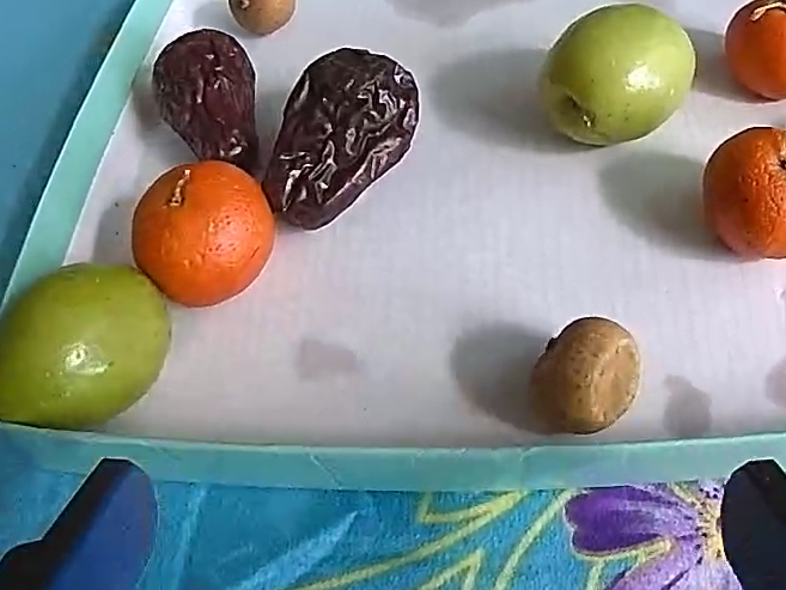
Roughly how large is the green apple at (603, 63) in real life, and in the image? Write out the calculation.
Physical size ≈ 3.7 cm
Endpoints: (568, 28), (663, 122)
Apparent size = √((663 − 568)² + (122 − 28)²) = 134 px
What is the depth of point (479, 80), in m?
0.235
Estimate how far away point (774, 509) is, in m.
0.090
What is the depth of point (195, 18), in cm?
27.3
